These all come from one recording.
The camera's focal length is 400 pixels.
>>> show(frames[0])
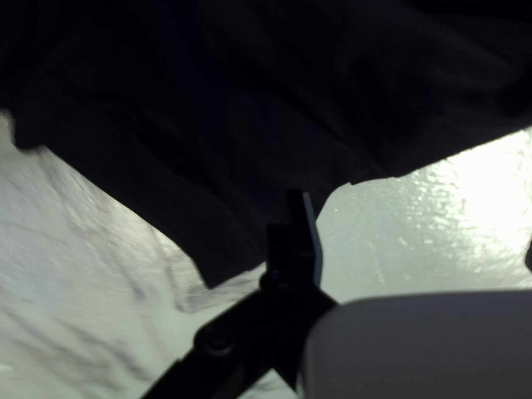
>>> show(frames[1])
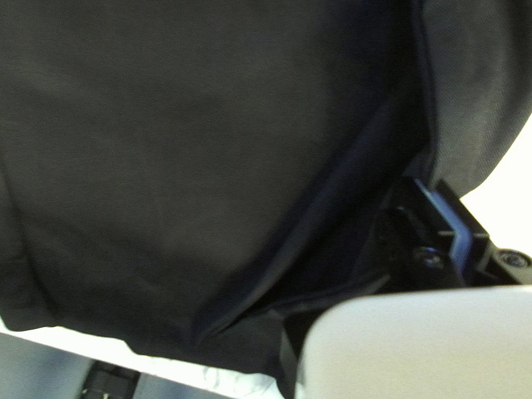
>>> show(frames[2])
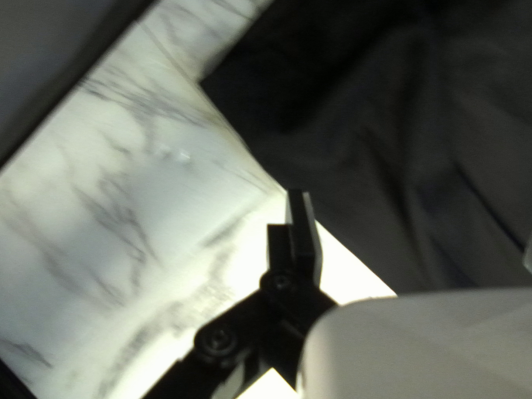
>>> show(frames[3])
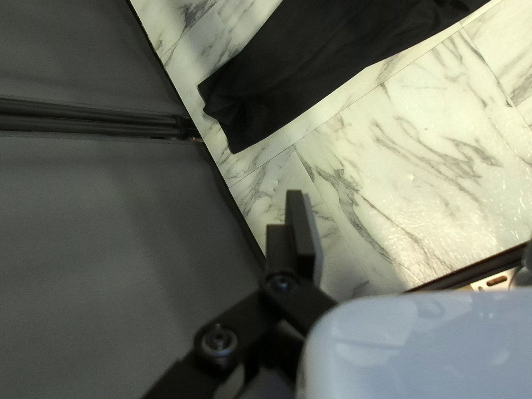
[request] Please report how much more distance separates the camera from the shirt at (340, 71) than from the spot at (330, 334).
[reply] Around 22.9 inches, I think.
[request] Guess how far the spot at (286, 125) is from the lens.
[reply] Estimated at 28.1 inches.
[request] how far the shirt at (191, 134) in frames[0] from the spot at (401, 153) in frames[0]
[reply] Estimated: 4.3 inches.
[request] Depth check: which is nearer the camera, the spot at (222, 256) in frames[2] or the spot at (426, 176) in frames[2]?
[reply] The spot at (426, 176) in frames[2] sits closer.
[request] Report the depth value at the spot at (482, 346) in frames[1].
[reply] Somewhere near 2.7 inches.
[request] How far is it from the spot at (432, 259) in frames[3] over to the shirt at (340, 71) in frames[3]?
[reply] The distance is about 13.1 inches.
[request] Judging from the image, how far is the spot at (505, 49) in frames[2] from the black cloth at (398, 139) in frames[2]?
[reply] Approximately 3.2 inches.
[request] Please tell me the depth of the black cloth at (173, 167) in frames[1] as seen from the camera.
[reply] About 9.4 inches.
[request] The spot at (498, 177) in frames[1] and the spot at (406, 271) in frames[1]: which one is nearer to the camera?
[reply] the spot at (406, 271) in frames[1]
